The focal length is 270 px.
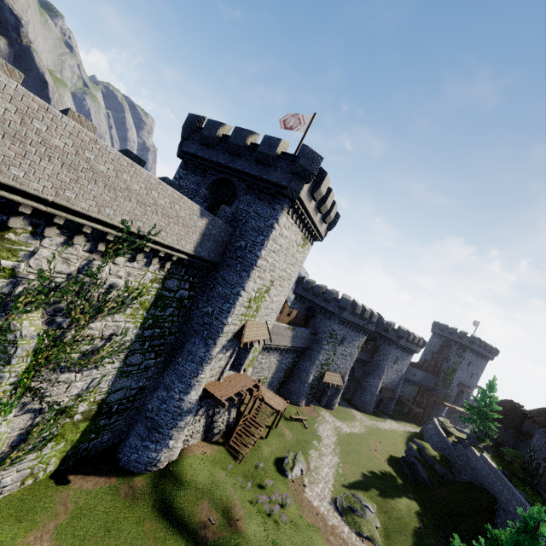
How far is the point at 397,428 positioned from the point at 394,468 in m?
17.8

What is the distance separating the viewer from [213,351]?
18062mm

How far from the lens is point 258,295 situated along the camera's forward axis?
20484mm

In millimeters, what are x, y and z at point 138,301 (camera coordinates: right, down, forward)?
(-7202, 1532, 14633)

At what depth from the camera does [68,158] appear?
8.80 meters

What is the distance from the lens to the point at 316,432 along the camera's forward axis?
34.3 metres

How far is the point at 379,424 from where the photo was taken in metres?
48.3

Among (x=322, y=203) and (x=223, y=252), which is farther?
(x=322, y=203)

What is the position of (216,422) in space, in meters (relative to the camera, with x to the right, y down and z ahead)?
(-4.81, 12.69, 23.14)

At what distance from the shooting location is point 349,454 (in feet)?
109

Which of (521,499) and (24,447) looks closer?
(24,447)

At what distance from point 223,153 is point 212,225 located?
6.53 meters

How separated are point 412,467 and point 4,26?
130m

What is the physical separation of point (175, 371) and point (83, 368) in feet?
18.4

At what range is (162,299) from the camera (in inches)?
635

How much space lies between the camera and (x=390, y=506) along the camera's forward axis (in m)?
26.4

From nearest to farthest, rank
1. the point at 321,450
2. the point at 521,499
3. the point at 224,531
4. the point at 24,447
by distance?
the point at 24,447, the point at 224,531, the point at 521,499, the point at 321,450

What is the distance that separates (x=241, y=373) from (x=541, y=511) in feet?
61.4

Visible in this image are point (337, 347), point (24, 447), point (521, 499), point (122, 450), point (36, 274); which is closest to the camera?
point (36, 274)

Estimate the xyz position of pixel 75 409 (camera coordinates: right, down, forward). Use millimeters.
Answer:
(-9964, 6865, 13773)

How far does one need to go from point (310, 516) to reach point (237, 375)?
11810 millimetres

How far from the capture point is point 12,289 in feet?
31.1
